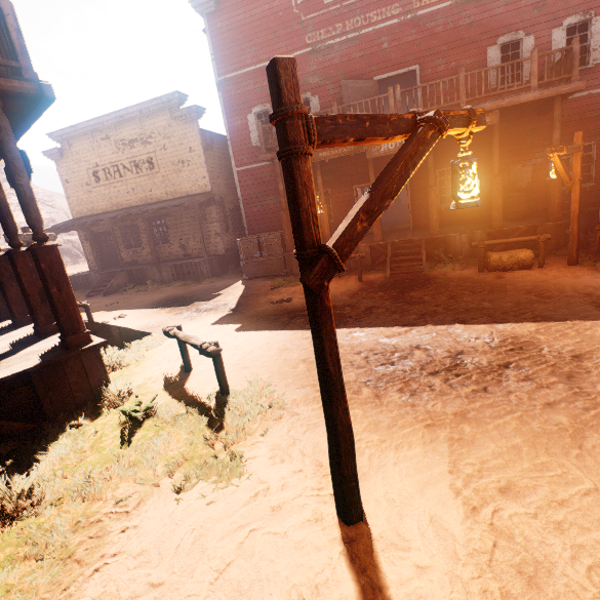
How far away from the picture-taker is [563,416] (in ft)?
11.3

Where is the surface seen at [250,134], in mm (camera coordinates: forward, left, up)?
(15481, 2311, 7816)

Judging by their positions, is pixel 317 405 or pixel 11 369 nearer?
pixel 317 405

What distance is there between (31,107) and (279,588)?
690cm

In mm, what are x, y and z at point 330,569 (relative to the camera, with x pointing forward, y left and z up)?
(2408, -226, -1958)

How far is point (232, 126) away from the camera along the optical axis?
51.5ft

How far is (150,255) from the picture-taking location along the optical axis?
19477 mm

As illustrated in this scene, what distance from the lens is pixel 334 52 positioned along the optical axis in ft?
43.9

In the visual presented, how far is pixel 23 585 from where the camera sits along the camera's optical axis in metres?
2.74

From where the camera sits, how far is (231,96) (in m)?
15.3

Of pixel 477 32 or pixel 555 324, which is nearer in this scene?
pixel 555 324

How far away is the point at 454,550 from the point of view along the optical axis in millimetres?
2400

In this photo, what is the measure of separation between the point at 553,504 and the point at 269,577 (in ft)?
7.50

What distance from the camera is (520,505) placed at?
263 cm

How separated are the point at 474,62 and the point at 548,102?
10.3ft

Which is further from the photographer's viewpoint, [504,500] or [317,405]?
[317,405]

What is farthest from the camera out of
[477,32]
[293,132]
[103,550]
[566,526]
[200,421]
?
[477,32]

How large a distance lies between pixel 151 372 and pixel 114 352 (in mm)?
1405

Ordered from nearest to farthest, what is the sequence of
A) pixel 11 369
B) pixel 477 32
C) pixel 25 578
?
pixel 25 578 → pixel 11 369 → pixel 477 32

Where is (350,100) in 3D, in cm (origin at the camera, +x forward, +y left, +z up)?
(1285, -201, 794)

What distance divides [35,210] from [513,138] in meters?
14.9

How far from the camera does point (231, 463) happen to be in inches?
137

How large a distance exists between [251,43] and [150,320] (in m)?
12.8
